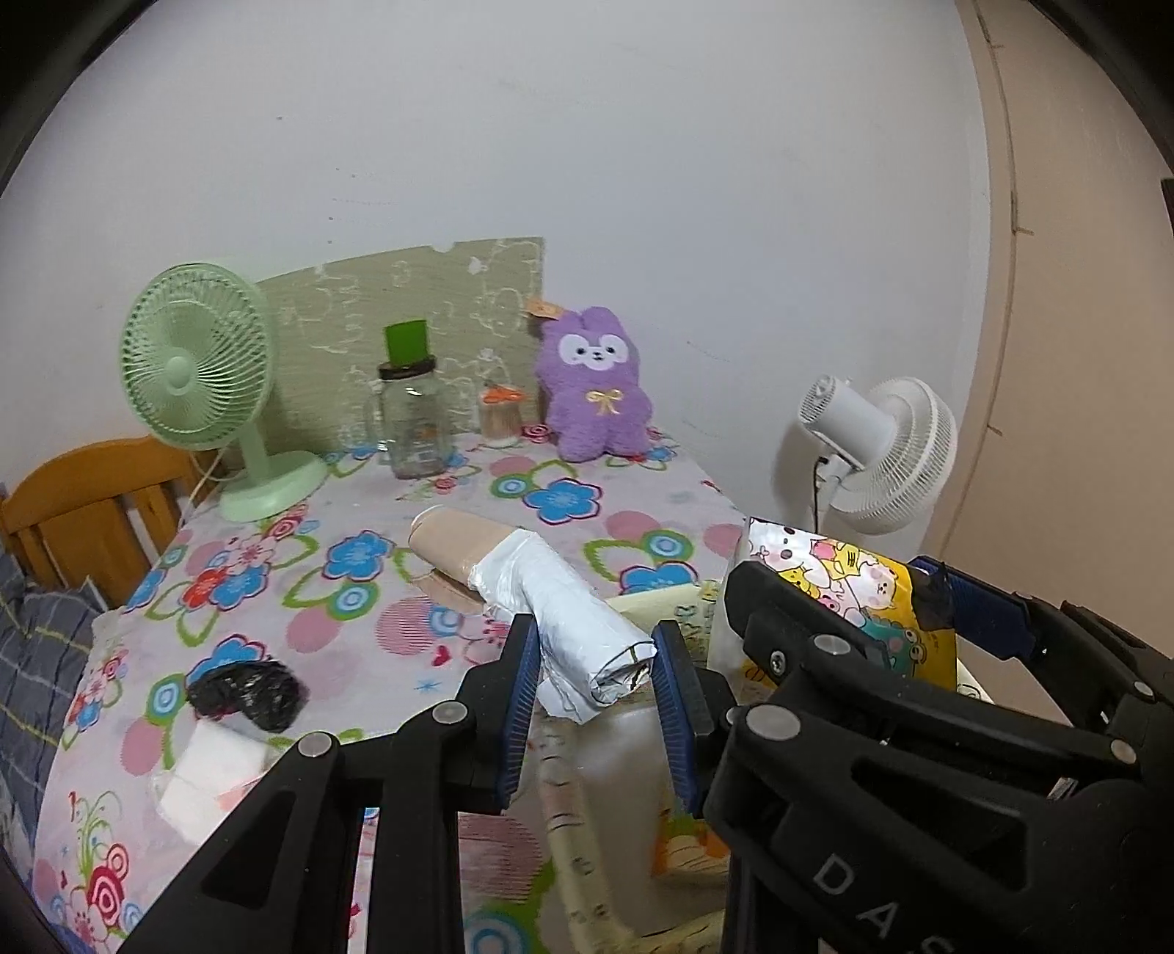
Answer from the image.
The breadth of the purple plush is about 11.6 cm.
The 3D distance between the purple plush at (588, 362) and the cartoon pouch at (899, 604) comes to 49.3 cm.
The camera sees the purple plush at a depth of 54.0 cm.
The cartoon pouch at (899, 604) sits 10.5 cm from the camera.
